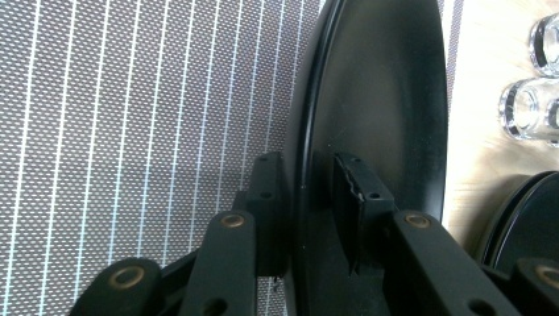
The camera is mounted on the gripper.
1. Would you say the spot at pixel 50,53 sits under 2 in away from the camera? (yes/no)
no
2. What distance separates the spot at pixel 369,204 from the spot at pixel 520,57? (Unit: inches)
12.2 in
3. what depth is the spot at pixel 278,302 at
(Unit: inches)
7.1 in
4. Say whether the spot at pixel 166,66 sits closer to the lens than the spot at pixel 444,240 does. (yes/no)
no
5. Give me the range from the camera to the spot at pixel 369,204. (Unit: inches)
3.0 in
